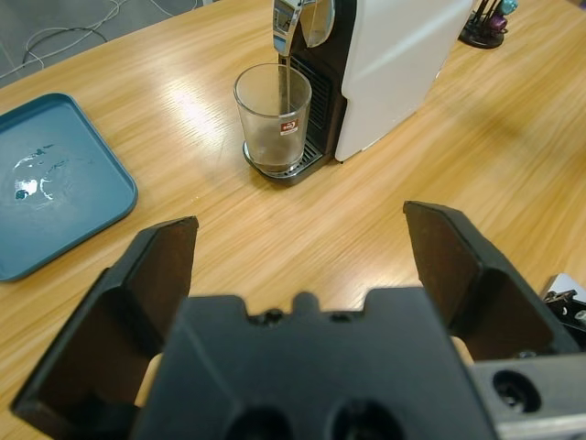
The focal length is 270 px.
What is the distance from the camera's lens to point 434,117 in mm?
409

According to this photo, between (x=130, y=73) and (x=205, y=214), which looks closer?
(x=205, y=214)

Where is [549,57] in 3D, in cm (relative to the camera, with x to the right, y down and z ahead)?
(48.9, -35.2, 50.8)

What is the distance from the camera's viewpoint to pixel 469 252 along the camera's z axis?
0.256 ft

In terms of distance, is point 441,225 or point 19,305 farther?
point 19,305

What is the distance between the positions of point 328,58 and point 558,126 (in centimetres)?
42.9

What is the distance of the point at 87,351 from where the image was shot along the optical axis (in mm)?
63

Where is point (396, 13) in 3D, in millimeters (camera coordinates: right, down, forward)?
(79, -181, 217)

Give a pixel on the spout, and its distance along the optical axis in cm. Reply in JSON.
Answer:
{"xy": [285, 22], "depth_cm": 21.0}

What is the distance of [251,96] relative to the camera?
274mm

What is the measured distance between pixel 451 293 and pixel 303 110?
215 millimetres

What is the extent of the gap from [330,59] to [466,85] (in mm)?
342

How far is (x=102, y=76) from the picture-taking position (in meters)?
0.395

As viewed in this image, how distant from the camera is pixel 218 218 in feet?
1.030

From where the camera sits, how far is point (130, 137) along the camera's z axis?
35.4cm

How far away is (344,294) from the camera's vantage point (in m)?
0.286

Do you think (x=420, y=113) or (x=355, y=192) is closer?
(x=355, y=192)

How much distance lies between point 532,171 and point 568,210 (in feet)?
0.222
